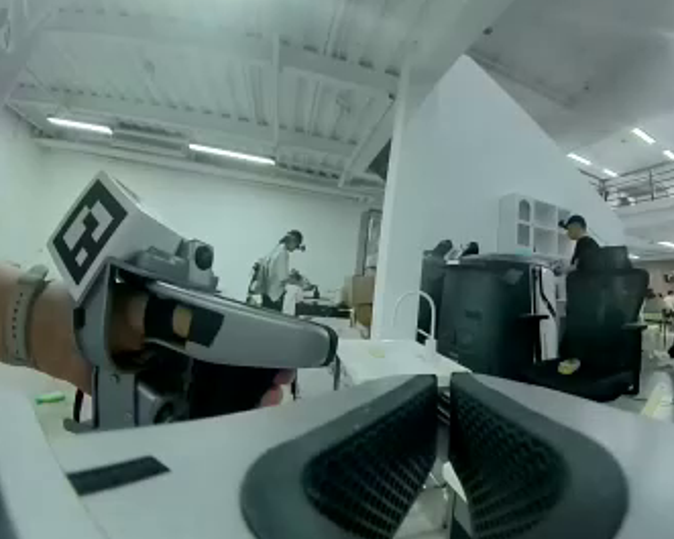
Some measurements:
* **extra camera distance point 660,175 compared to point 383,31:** 2.0m
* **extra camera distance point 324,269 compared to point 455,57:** 3.5m
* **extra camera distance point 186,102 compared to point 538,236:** 0.7m
